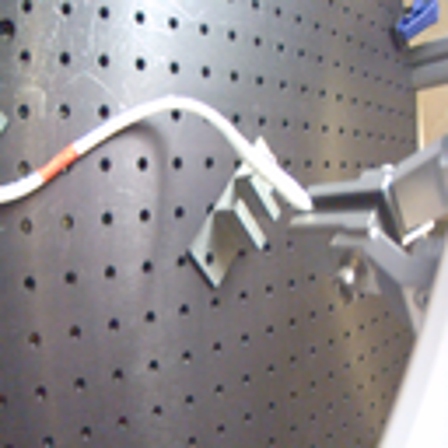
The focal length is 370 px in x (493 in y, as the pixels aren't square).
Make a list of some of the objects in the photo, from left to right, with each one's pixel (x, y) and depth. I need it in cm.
- gray metal bracket: [232, 225], 24.7 cm
- gray metal bracket: [428, 64], 41.1 cm

